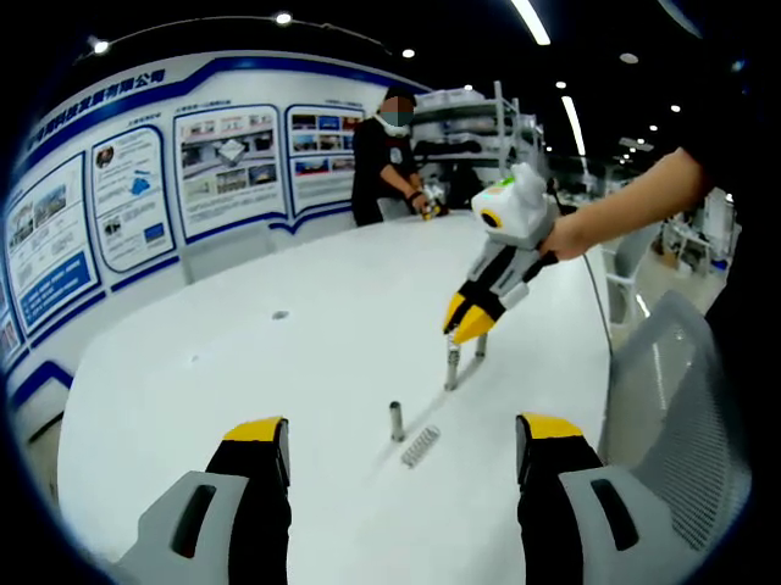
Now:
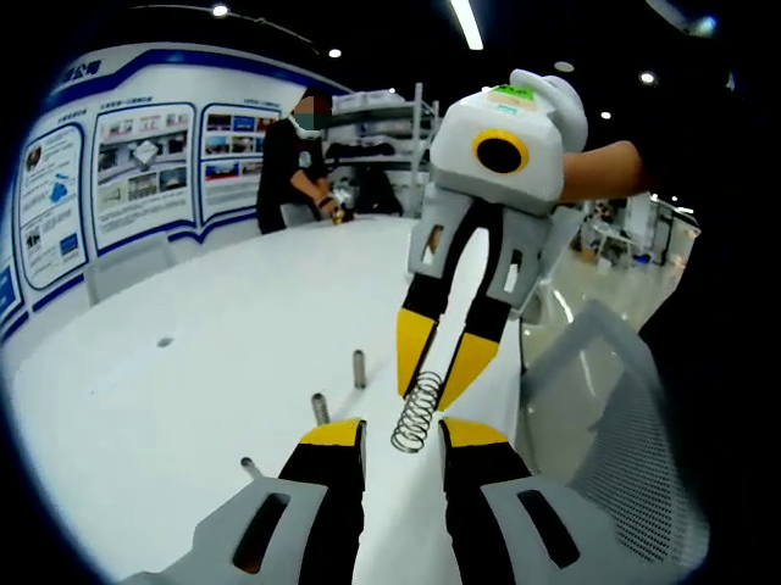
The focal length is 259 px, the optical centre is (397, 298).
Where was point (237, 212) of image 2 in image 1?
[330, 206]
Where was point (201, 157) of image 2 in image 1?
[290, 154]
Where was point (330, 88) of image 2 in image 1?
[409, 87]
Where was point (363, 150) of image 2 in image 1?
[449, 147]
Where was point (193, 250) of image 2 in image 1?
[286, 240]
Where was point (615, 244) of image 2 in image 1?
[695, 247]
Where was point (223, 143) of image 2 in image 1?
[311, 141]
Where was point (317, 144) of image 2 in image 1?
[406, 141]
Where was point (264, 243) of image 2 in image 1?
[365, 234]
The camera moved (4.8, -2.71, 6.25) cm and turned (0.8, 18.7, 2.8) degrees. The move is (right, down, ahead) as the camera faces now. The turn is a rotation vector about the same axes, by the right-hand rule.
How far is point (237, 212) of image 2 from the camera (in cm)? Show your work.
In image 1: (330, 206)
Lens distortion: too large to triangulate
Depth by eye ≈ 203.6 cm
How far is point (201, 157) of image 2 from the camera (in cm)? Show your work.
In image 1: (290, 154)
Lens distortion: too large to triangulate
Depth by eye ≈ 146.9 cm
